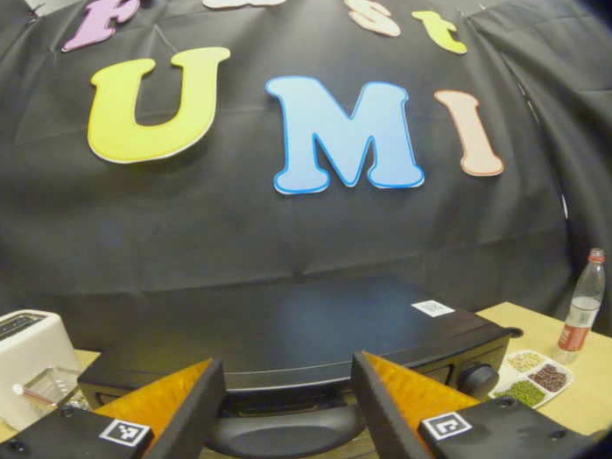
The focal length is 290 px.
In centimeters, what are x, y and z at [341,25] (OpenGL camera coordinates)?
(13.5, 72.1, -65.2)

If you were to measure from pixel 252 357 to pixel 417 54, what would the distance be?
1.01m

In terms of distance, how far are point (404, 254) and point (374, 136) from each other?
1.025 feet

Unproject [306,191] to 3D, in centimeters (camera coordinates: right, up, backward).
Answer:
(0.1, 8.7, -56.1)

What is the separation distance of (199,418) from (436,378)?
0.572 ft

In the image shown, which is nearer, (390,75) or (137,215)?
(137,215)

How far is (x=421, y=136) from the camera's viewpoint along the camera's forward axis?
638mm

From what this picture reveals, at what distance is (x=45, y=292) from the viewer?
1.359 feet

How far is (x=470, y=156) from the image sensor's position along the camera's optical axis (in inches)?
26.16

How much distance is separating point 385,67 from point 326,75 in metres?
0.20

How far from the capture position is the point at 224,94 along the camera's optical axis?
1.777 feet

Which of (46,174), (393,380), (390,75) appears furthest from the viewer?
(390,75)

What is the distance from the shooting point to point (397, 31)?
0.70 m

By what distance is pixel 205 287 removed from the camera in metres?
0.51

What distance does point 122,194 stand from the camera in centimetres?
47.3

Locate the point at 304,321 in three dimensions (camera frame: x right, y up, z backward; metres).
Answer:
(0.000, -0.102, -0.262)

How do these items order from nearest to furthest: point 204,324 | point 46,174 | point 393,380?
point 393,380, point 204,324, point 46,174

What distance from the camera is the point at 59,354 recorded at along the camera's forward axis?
26.9 centimetres

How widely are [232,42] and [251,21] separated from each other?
0.14 metres

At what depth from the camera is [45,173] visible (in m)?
0.41

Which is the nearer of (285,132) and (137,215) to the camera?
(137,215)

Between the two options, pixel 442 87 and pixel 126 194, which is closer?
pixel 126 194

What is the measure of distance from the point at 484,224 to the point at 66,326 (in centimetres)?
108.1
